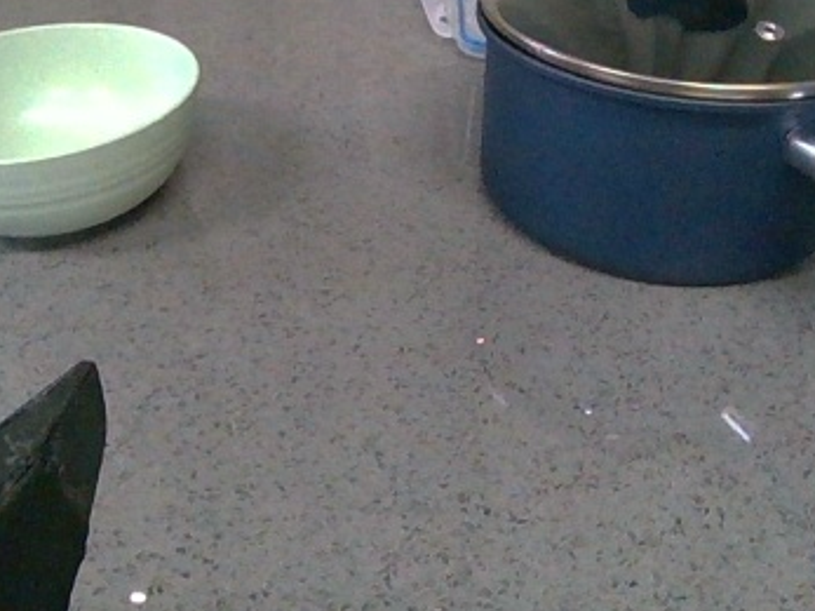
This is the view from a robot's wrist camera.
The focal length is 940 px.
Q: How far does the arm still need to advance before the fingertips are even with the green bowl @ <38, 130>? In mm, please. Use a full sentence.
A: Projected onto the approach axis, the distance from the fingertips to the green bowl @ <38, 130> comes to 328 millimetres.
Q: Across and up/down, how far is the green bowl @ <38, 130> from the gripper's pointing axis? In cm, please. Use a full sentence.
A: The alignment correction needed for the green bowl @ <38, 130> in the gripper's own frame is 18.1 centimetres to the left and 13.8 centimetres down.
